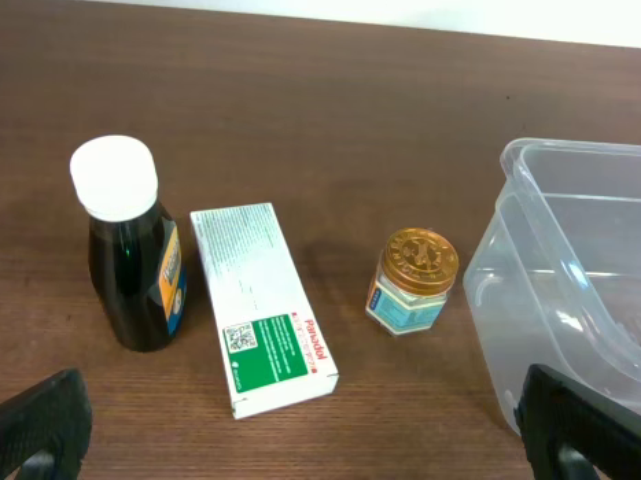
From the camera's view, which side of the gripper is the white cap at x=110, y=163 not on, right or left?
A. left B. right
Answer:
B
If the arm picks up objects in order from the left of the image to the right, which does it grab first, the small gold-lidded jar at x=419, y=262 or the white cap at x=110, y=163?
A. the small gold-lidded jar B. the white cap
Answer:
B
